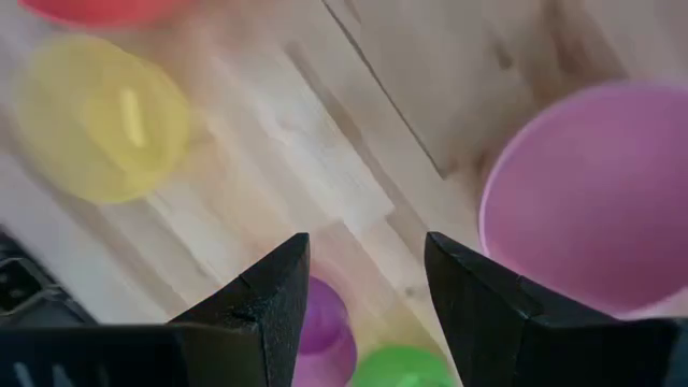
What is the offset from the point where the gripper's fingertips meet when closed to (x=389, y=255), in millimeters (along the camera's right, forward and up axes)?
(32, 197, -34)

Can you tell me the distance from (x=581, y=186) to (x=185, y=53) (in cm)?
31.8

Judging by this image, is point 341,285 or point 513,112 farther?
point 341,285

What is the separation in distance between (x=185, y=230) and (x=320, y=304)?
140mm

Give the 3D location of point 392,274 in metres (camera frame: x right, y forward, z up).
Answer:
(0.047, 0.312, -0.071)

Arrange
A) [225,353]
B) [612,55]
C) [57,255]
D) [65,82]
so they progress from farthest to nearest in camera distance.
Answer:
[57,255] > [65,82] > [612,55] > [225,353]

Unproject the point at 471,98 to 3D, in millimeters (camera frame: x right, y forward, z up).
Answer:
(97, 259, 71)

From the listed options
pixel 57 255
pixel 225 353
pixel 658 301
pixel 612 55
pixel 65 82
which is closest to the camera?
pixel 225 353

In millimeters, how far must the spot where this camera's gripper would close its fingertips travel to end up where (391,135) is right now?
179

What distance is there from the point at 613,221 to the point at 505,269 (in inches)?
9.08

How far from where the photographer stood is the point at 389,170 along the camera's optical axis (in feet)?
0.925

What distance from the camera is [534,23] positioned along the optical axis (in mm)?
240

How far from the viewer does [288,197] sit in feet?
0.975

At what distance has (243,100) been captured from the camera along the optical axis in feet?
0.904

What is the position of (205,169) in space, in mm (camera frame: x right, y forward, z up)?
(-113, 296, 21)

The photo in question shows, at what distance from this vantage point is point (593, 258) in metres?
0.249

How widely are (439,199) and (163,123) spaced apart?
234mm

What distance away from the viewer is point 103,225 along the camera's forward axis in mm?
322

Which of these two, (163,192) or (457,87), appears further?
(163,192)

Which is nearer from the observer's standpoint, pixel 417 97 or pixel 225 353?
pixel 225 353

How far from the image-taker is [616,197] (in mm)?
250

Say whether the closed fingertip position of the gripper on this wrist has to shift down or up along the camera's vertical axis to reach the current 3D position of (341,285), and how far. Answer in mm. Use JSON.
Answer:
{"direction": "down", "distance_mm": 64}

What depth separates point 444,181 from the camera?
0.922 ft

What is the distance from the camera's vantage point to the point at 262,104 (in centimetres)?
27.5

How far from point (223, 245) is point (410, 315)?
7.20 inches

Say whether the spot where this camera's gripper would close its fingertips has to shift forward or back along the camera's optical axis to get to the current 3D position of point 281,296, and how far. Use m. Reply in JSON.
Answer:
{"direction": "back", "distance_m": 0.041}

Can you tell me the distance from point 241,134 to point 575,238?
0.883ft
